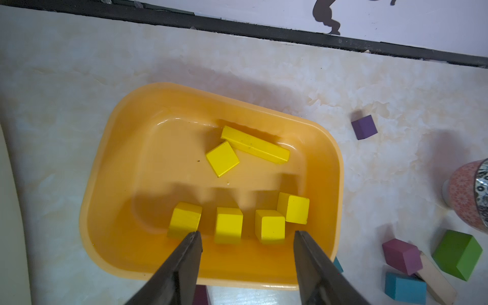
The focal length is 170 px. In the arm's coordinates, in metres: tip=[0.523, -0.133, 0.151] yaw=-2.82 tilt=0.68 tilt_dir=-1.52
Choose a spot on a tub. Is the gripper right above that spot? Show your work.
Tub: at (105, 164)
Where the gripper would land: (226, 208)
Offset right in the picture ≈ -0.111 m
Offset up in the picture ≈ 0.046 m
Picture right, in the arm's axes = (cos(yaw), sin(yaw)) = (cos(-2.82), sin(-2.82)) = (-0.949, -0.316)
Picture up, in the arm's axes = (-sin(yaw), cos(yaw)) = (0.316, -0.949)
Move = offset right × picture right + offset up × picture up = -0.111 × (-0.949, -0.316) + 0.046 × (0.316, -0.949) = (0.120, -0.009) m
New position = tip + move = (0.523, -0.133) + (0.120, -0.009) = (0.643, -0.142) m
Length of the move = √(0.120² + (-0.009)²) = 0.120 m
Lined up (within 0.02 m)? 0.120 ≥ 0.02, so no
